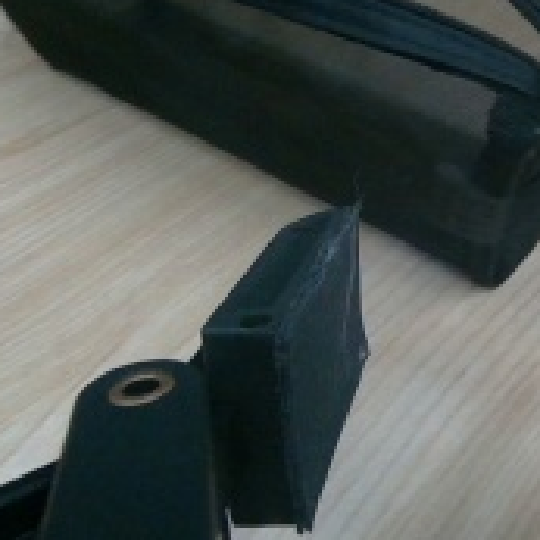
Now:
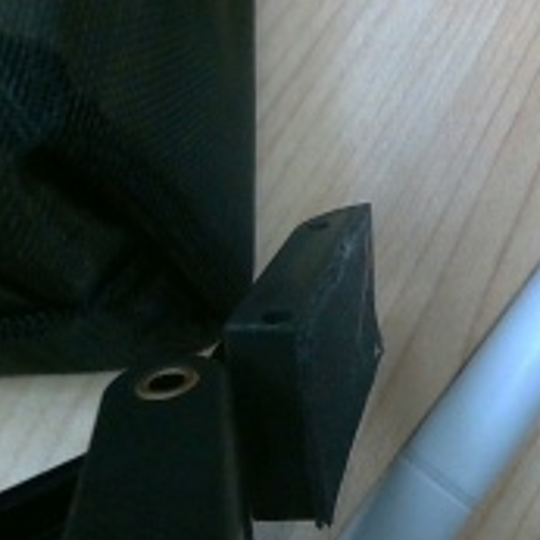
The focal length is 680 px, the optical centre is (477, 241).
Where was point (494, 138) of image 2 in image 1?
out of view
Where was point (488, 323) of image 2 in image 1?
out of view
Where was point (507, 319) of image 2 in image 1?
out of view
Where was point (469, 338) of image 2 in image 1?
out of view
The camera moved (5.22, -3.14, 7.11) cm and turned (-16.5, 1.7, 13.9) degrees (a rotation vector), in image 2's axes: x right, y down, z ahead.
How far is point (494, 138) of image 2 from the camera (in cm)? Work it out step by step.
Match in image 1: out of view, so can't triangulate
Estimated depth ≈ 12.2 cm
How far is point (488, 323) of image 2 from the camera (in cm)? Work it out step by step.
Match in image 1: out of view, so can't triangulate
Estimated depth ≈ 11.1 cm
